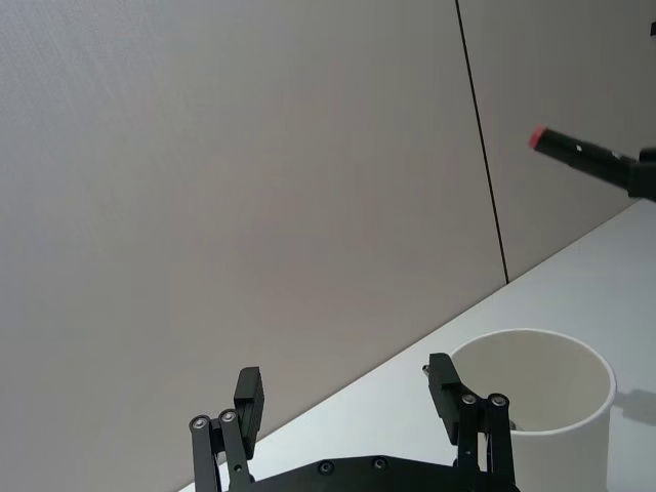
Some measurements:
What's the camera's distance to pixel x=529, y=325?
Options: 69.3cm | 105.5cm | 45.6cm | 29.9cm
45.6cm
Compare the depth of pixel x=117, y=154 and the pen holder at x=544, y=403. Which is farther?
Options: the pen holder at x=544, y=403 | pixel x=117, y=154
pixel x=117, y=154
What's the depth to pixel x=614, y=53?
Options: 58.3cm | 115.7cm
58.3cm
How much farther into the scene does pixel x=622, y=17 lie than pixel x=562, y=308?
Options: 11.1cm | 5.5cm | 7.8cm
11.1cm
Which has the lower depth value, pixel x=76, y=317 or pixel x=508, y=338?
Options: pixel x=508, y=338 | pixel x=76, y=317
pixel x=508, y=338
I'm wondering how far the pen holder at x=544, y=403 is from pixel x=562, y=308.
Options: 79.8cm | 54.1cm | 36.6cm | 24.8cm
24.8cm
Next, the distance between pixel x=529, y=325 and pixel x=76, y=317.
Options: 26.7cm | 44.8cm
44.8cm
